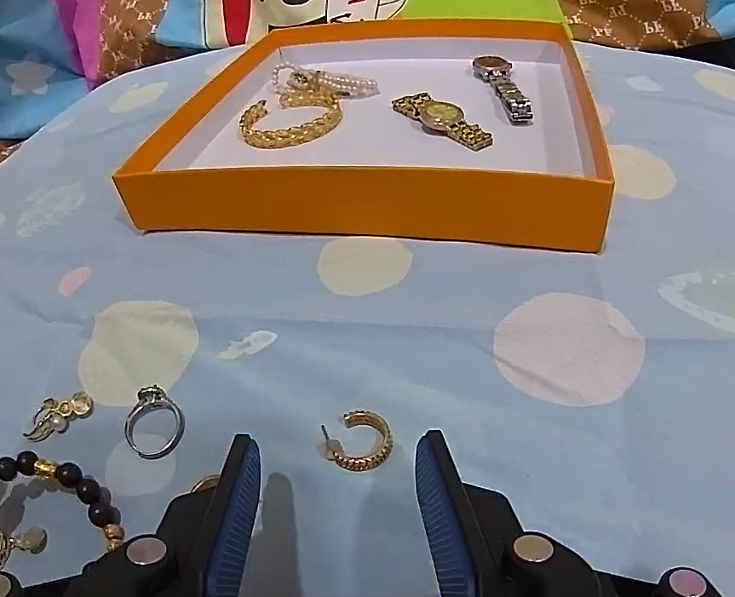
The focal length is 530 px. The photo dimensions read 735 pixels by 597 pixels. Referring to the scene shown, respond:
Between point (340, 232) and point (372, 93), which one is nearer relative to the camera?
point (340, 232)

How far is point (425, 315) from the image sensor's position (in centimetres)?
17.4

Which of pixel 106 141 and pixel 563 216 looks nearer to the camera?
pixel 563 216

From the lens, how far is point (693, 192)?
204mm

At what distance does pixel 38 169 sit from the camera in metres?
0.327

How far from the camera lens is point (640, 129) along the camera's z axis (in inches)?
9.69

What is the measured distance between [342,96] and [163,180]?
14.4 centimetres

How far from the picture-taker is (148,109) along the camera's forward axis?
35.6 centimetres

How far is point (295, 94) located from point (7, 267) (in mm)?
201

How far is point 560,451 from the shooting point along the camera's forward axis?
0.133 m

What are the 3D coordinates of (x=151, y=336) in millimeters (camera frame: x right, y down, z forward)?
(-81, 14, 186)

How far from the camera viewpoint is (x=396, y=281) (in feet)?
0.614

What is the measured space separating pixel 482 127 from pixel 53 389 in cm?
23.7

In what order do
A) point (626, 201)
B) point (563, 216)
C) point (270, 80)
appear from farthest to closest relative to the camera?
point (270, 80)
point (626, 201)
point (563, 216)

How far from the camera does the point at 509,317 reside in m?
0.169

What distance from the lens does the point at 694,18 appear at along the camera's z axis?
0.336 meters

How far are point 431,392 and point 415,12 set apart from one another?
412 millimetres

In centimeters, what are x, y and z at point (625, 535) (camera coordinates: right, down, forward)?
(6.6, 5.9, 11.3)

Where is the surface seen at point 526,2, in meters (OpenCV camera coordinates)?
(0.151, -0.277, 0.422)

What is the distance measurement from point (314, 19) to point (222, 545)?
0.474 m

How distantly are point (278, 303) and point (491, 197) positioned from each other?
0.276ft

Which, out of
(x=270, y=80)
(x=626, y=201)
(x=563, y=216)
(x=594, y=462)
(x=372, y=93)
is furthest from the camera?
(x=270, y=80)

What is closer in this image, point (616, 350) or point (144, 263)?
point (616, 350)
